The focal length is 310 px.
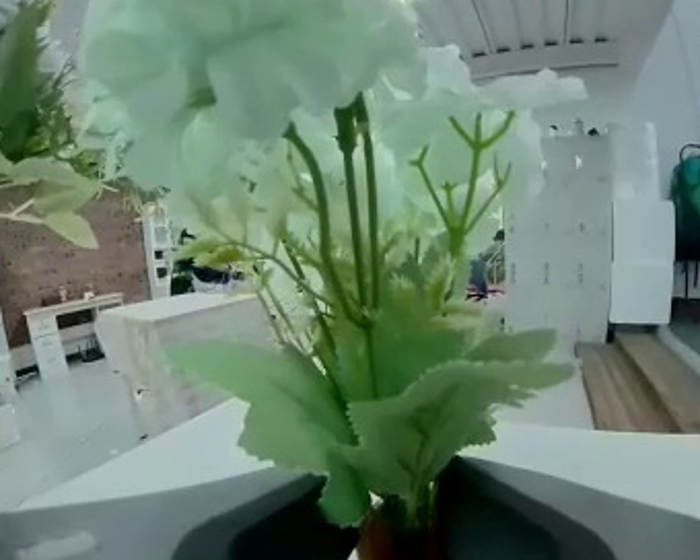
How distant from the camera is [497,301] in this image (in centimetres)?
262.9

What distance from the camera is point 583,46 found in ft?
7.01

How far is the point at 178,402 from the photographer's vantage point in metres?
1.26

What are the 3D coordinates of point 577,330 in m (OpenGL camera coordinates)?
(1.949, -0.414, -2.222)

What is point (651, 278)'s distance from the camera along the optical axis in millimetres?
1817

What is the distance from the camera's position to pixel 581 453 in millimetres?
222

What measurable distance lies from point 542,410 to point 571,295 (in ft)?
4.03

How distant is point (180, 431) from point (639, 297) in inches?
117.75

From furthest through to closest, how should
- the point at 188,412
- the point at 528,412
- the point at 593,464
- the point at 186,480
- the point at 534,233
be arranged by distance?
the point at 534,233
the point at 528,412
the point at 188,412
the point at 186,480
the point at 593,464

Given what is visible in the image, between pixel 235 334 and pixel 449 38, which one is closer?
pixel 235 334

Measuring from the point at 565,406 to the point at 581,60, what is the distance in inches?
123.81

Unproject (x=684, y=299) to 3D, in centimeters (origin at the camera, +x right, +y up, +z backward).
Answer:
(290.1, -10.8, -180.0)

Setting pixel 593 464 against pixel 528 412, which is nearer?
pixel 593 464

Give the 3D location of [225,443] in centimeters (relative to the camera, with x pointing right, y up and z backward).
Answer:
(-15.0, -18.6, -33.1)

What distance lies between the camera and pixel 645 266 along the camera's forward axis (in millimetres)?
1847

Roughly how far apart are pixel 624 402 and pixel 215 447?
6.267ft

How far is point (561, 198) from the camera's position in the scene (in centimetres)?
221.8

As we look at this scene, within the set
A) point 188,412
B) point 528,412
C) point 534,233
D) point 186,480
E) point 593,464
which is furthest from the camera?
point 534,233

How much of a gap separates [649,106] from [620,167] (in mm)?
824

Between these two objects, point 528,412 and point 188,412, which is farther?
point 528,412

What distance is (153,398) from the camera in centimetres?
141.9

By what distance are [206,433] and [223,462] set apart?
0.257ft

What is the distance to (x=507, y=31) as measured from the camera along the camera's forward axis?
89.14 inches
